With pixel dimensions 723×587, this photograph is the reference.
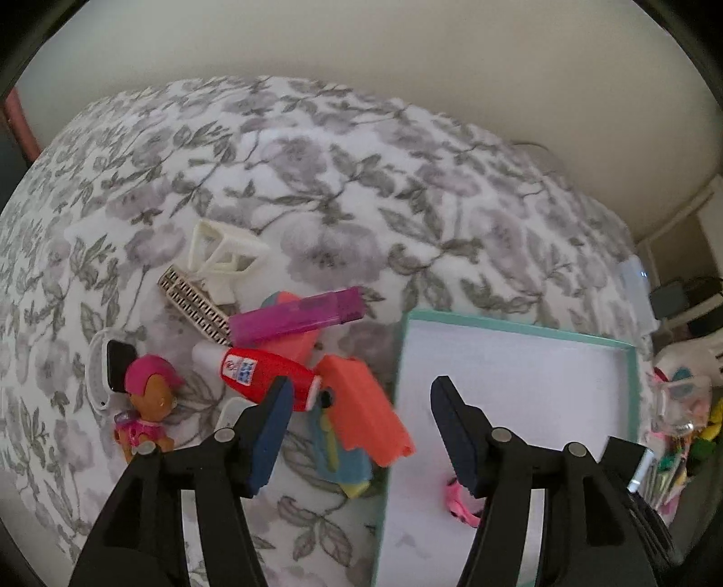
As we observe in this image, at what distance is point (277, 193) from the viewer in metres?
0.217

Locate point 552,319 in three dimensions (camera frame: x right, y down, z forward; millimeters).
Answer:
(185, 9, 221)

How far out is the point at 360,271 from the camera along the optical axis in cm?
20.3

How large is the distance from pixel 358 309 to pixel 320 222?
0.080m

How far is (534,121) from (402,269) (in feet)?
1.174

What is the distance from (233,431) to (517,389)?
20.1 centimetres

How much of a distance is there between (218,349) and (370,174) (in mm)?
200

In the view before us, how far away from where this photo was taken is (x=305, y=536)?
0.137 m

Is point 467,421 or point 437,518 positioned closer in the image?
point 467,421

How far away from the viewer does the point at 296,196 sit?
0.219 meters

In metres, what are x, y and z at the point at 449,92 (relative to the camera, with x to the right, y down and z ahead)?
(0.130, -0.318, 0.297)

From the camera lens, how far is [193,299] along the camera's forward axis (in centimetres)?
16.4

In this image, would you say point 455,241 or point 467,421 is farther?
point 455,241

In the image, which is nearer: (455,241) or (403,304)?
(403,304)

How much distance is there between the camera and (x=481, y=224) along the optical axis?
23.9cm

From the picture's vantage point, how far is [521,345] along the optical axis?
0.653ft

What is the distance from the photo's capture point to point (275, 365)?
136 millimetres

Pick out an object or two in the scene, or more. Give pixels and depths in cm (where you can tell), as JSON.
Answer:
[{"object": "red tube", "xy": [262, 373], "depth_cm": 13.3}, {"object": "doll", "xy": [149, 407], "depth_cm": 12.2}, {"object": "flowered bedspread", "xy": [339, 181], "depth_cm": 23.2}, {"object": "tray", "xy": [520, 323]}, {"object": "orange toy", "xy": [366, 411], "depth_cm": 13.0}, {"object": "comb", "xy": [194, 305], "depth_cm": 16.3}]
